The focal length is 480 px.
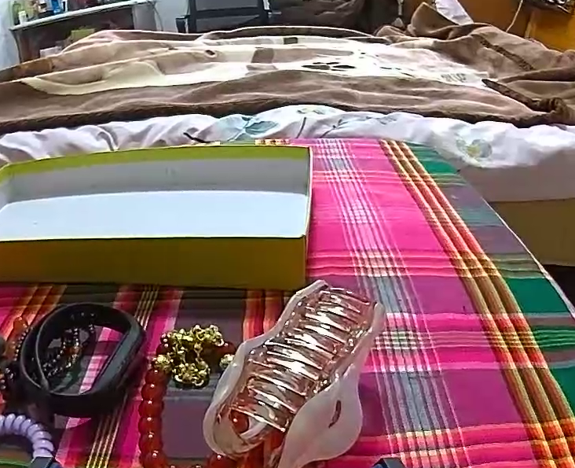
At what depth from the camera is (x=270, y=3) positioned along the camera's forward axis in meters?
2.466

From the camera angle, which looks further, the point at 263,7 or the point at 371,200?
the point at 263,7

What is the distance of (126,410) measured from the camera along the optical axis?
18.9cm

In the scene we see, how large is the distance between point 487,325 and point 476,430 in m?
0.076

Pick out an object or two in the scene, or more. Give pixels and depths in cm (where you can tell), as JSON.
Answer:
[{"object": "yellow box", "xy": [123, 262], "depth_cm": 26.3}, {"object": "red bead bracelet", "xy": [170, 443]}]

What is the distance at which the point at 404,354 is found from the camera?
225 mm

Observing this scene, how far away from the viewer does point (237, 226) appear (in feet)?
1.089

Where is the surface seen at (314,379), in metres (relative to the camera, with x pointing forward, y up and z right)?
(0.153, -0.047, 0.009)

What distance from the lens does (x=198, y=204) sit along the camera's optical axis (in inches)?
14.27

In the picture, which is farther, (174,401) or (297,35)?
(297,35)

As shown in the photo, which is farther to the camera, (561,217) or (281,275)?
(561,217)

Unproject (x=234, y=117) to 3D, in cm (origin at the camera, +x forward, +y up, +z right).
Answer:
(76.1, 18.8, -8.0)

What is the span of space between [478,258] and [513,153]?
547mm

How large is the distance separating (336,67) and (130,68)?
515mm

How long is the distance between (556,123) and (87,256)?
3.101 ft

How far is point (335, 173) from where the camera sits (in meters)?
0.423

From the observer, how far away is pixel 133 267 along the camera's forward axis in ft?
0.866

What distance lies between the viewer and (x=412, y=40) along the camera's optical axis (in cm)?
185.7
